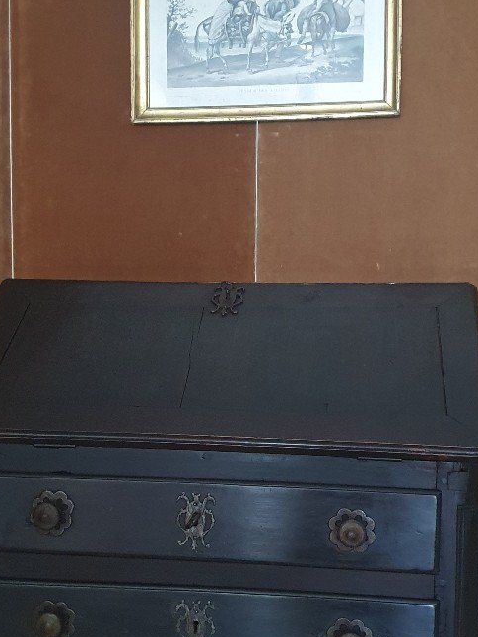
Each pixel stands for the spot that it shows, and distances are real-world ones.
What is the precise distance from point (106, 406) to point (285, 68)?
4.47ft

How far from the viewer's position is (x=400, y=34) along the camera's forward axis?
106 inches

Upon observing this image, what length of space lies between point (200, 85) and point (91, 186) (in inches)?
18.9

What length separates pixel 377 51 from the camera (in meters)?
2.71

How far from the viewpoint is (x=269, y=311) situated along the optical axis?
212 centimetres

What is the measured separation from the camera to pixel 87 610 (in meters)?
1.85

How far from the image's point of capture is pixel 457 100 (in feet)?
8.84

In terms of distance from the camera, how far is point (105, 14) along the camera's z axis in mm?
2839

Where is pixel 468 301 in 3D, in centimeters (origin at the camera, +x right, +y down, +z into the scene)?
(55, -4, 209)

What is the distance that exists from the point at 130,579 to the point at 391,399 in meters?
0.69

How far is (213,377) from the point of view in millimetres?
1960

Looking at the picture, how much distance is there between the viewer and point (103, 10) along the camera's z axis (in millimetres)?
2842

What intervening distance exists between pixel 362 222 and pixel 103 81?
956 millimetres

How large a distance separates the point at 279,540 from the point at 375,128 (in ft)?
4.76

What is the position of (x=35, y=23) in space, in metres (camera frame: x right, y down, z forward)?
(-0.67, -0.97, 2.88)

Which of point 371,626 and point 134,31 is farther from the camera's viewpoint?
point 134,31

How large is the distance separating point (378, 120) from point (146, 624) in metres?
1.69

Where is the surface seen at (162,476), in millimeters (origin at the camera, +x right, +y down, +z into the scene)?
(-165, 339, 1834)

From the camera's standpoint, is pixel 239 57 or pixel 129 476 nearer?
pixel 129 476

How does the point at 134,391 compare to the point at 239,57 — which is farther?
the point at 239,57

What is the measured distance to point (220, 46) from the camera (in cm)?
278
